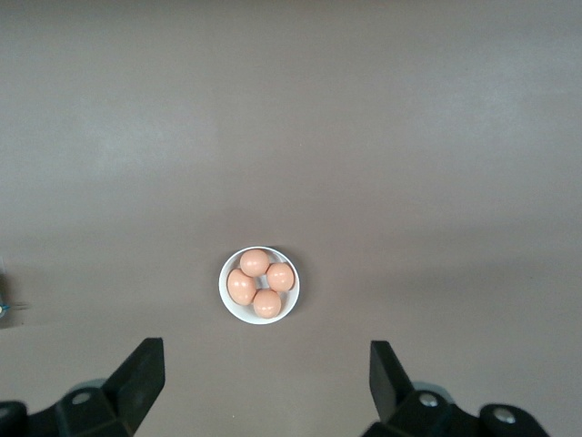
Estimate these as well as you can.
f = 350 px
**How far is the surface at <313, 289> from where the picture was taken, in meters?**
0.564 meters.

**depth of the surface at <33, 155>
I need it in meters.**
0.545 meters.

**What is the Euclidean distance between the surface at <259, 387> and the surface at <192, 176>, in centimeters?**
36.7 centimeters.

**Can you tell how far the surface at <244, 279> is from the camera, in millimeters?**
521 millimeters.

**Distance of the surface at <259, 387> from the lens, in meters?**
0.592 meters.

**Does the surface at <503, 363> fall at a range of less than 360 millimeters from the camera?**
No.

